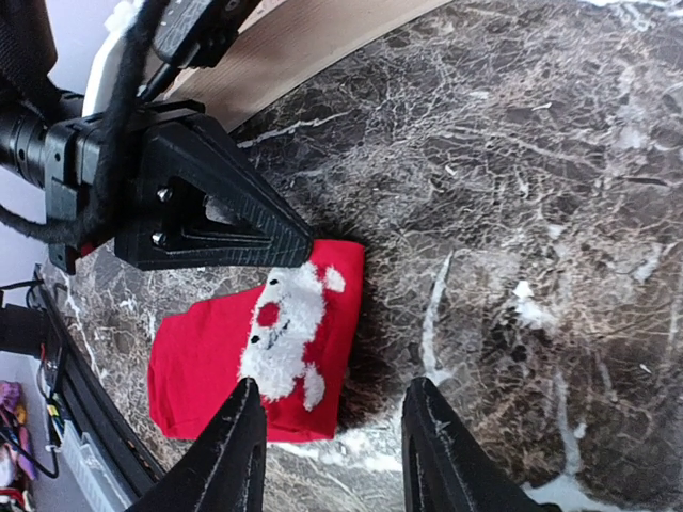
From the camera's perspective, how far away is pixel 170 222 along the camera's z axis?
0.148 metres

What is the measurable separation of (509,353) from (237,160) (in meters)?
0.131

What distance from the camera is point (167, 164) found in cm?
12.7

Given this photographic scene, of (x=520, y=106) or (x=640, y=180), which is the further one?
(x=520, y=106)

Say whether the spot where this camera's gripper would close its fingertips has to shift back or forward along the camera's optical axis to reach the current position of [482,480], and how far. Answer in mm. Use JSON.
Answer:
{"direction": "back", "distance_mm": 38}

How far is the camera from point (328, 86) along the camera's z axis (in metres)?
0.196

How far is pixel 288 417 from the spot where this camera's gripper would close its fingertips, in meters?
0.042

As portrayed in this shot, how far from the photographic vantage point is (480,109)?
14.2 centimetres

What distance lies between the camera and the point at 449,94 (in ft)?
0.499

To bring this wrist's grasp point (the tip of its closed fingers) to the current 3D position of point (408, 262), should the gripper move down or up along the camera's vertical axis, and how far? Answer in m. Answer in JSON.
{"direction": "up", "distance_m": 0.028}

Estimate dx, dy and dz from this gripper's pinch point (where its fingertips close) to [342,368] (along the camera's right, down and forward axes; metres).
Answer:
(0.003, 0.011, 0.050)

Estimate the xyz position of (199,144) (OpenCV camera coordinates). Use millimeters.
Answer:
(-52, -45, 134)

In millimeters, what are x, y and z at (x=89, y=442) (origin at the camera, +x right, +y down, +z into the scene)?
(-222, 170, 256)

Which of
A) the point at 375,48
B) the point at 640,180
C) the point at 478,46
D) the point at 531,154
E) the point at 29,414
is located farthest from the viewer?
the point at 29,414

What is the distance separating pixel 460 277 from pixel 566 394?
5.8 cm

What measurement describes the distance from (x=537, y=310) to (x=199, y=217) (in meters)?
0.151

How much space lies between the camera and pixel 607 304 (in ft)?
0.324

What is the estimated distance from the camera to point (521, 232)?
0.122m

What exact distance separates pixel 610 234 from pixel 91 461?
39.6cm

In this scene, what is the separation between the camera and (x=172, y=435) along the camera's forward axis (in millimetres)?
182

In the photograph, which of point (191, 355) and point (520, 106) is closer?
point (520, 106)

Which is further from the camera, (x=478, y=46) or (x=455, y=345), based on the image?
(x=478, y=46)

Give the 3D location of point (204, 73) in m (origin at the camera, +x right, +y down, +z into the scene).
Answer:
(-0.072, -0.105, 0.183)

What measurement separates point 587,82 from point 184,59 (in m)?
0.164

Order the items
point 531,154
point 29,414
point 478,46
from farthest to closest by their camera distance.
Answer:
point 29,414 → point 478,46 → point 531,154

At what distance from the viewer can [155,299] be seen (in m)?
0.239
